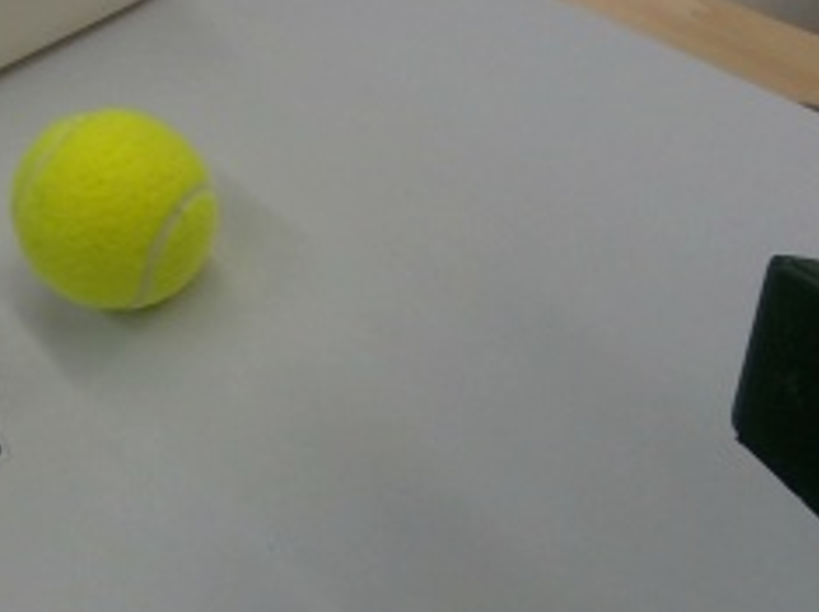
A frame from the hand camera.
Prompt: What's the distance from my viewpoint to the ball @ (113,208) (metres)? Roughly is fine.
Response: 0.23 metres

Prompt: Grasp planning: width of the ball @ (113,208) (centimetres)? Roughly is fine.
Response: 6 centimetres

